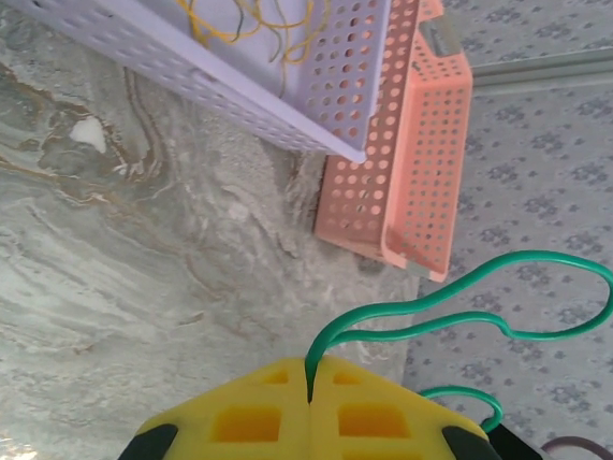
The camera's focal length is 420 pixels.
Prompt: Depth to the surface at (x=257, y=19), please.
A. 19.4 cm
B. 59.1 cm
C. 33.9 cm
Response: C

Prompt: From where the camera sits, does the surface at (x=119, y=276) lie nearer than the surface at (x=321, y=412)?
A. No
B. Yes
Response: A

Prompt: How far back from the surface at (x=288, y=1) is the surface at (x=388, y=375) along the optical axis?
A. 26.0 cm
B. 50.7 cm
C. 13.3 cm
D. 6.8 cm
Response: A

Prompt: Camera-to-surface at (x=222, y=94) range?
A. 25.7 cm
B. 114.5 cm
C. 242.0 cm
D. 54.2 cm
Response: A

